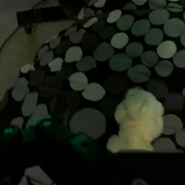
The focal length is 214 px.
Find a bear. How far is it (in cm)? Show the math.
Position in the image: (140, 121)
Endpoints: (114, 117), (163, 129)
Apparent span = √((163 − 114)² + (129 − 117)²) = 50 px
True span ≈ 10.7 cm
Distance from the camera = focal length × true span ÷ apparent span = 214 × 10.7 ÷ 50 = 45.8 cm
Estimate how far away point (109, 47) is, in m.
0.532
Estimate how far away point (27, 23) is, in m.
1.177
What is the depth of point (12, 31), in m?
1.266
